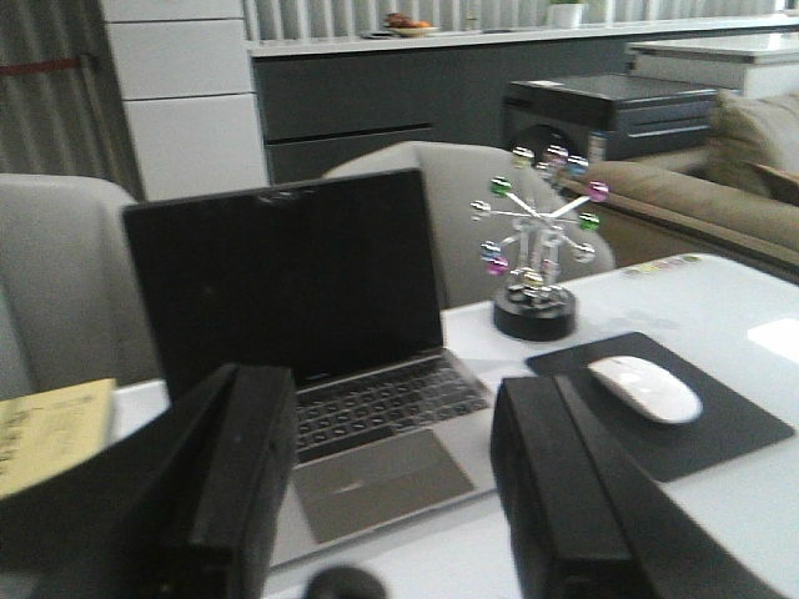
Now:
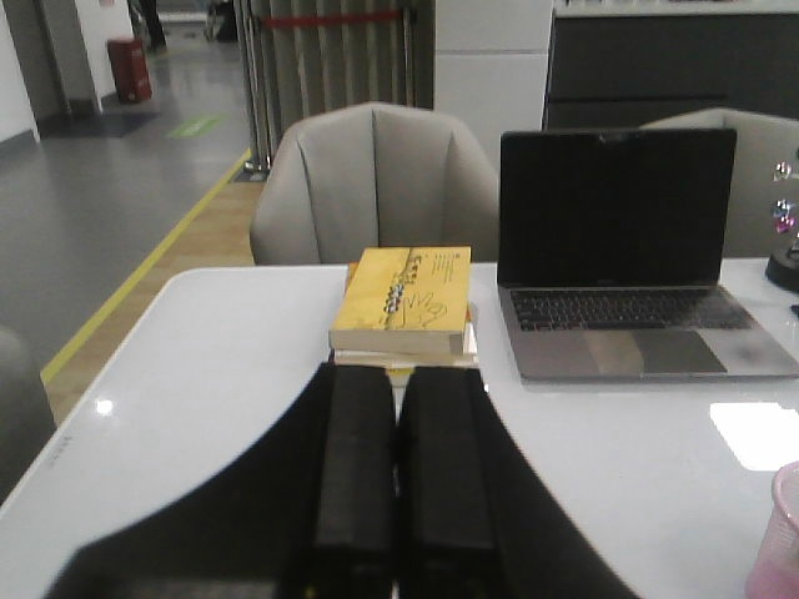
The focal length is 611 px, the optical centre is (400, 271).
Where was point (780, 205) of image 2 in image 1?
[488, 246]
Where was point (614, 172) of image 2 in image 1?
[296, 240]
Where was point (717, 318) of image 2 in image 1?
[451, 402]
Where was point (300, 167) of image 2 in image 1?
out of view
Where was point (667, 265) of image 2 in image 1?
[386, 340]
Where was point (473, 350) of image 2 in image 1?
hidden
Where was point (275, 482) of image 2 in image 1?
on the gripper
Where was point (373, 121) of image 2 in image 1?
out of view
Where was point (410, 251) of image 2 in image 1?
[13, 405]
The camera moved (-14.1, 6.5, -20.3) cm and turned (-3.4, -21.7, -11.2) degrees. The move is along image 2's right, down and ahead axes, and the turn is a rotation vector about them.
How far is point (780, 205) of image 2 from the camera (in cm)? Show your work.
Same point in image 1: (488, 246)
Lens distortion: small
Without the rotation = (488, 246) rotated by (3.4, 21.7, 11.2) degrees = (758, 248)
Shift in y = 248 − 205 = 43 px
Pixels from centre = 248 − 271 = -23 px
Depth = (focal length × move down − pixels from centre × move ahead) ÷ shift = (611 × 6.5 − (-23) × (-20.3)) ÷ 43 = (3971.5 − 466.9) ÷ 43 = 3504.6 ÷ 43 = 81.5 cm
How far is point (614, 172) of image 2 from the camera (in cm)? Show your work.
Same point in image 1: (296, 240)
Lens distortion: small
Without the rotation = (296, 240) rotated by (3.4, 21.7, 11.2) degrees = (541, 206)
Shift in x = 541 − 614 = -73 px
Pixels from centre = 541 − 400 = 141 px
Depth = (focal length × move right − pixels from centre × move ahead) ÷ shift = (611 × (-14.1) − 141 × (-20.3)) ÷ (-73) = (-8615.1 − (-2862.3)) ÷ (-73) = -5752.8 ÷ (-73) = 78.8 cm
